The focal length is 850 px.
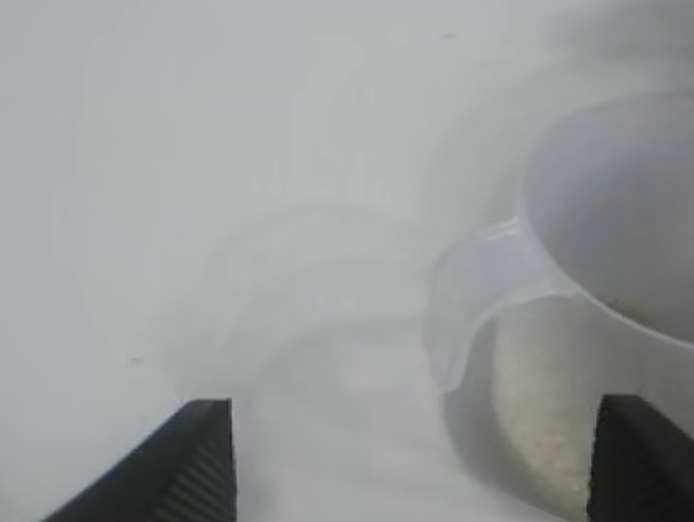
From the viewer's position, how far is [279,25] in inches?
13.78

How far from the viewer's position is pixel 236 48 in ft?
1.109

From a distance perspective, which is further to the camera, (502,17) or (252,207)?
(502,17)

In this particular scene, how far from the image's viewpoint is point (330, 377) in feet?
0.753

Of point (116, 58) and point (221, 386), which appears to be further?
point (116, 58)

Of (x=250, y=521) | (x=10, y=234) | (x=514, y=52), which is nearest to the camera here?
(x=250, y=521)

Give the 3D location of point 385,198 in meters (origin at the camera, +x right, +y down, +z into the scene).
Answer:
(0.012, -0.021, 0.279)

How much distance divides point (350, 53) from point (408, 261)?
0.373ft

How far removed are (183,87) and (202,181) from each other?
53 mm

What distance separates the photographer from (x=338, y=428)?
8.61 inches

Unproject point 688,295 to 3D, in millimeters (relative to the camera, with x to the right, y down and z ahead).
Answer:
(98, 10, 239)

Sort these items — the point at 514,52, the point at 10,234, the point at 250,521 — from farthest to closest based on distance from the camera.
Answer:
the point at 514,52
the point at 10,234
the point at 250,521

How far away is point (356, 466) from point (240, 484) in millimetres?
28

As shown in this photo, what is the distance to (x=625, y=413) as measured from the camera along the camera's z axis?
110 millimetres

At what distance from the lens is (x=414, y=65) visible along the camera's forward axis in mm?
332

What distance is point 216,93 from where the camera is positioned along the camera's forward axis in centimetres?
31.8

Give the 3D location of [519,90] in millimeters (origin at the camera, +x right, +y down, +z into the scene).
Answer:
(65, -65, 321)

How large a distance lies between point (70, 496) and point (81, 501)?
0.405 ft

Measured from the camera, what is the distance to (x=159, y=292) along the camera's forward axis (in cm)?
25.1

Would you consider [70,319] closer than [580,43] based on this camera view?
Yes

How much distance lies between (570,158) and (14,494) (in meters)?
0.185

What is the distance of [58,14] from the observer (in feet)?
1.158
